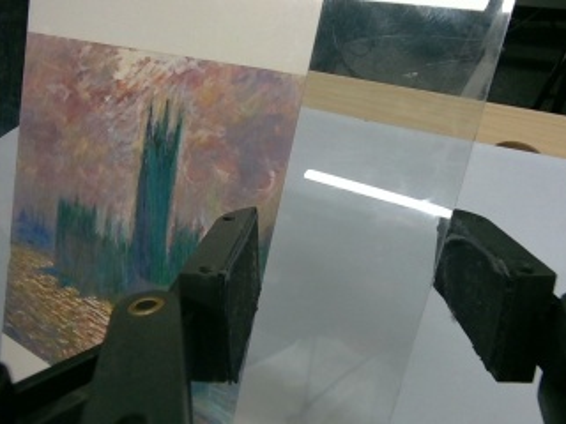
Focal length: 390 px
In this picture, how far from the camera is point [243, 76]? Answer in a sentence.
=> It's roughly 99 mm from the lens.
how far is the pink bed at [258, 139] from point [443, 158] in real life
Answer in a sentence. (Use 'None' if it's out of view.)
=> None
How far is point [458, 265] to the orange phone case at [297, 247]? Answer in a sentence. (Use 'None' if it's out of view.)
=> None
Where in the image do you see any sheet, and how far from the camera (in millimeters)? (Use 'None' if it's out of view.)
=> [367, 248], 90 mm
